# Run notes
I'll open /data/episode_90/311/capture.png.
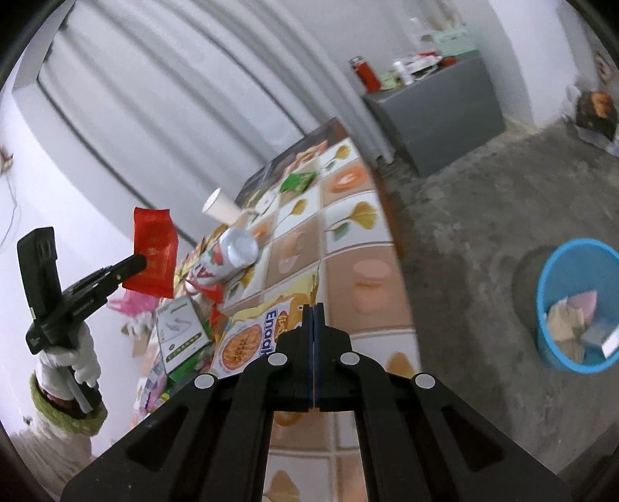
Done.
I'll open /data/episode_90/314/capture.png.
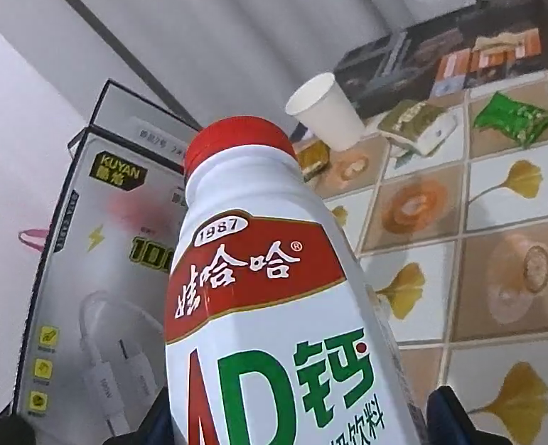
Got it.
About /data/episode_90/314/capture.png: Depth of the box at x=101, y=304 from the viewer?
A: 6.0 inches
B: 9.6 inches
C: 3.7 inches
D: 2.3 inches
A
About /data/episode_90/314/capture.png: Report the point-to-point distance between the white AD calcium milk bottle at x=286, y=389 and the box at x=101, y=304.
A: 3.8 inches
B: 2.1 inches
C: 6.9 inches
A
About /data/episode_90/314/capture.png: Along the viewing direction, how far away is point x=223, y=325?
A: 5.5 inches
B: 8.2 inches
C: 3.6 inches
C
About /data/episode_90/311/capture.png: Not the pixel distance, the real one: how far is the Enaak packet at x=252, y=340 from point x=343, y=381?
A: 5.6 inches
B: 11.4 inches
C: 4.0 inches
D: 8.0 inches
C
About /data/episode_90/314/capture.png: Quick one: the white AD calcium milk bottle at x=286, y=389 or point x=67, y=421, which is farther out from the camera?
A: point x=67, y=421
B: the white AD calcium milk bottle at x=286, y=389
A
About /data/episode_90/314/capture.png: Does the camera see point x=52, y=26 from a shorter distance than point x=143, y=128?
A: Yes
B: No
B
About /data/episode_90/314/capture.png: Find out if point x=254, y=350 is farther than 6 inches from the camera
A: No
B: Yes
A
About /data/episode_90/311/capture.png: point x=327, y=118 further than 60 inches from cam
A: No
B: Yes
A
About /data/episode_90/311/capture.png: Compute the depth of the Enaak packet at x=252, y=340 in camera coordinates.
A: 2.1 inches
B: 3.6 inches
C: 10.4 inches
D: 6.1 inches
D
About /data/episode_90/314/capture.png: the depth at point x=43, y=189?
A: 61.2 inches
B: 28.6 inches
A
